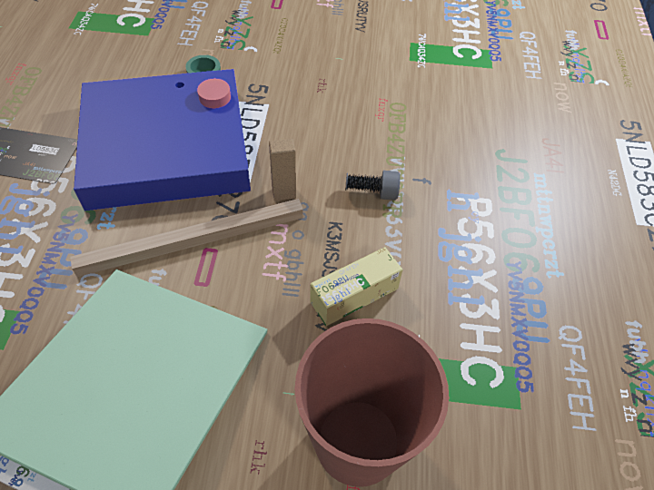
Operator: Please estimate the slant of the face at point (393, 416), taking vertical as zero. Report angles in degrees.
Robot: approx. 8°
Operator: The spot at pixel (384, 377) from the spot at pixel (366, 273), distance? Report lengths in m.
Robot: approx. 0.088 m
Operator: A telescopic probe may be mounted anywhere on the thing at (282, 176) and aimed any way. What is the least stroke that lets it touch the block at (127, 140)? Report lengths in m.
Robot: approx. 0.018 m
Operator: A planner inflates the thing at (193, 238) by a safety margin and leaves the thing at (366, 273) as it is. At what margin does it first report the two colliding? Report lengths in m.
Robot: approx. 0.074 m
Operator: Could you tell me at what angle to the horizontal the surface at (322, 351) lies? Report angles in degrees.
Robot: approx. 83°
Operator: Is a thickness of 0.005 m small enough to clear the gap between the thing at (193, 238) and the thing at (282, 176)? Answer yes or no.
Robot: yes
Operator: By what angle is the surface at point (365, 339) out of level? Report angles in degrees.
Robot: approx. 83°
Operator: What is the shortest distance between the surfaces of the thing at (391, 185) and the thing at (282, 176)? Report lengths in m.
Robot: approx. 0.042 m
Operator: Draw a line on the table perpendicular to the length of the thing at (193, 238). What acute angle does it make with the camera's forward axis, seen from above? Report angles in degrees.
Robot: approx. 20°
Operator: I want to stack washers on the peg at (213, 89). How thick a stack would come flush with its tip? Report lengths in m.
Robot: approx. 0.010 m
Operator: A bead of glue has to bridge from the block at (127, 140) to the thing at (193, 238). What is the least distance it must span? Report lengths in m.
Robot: approx. 0.030 m
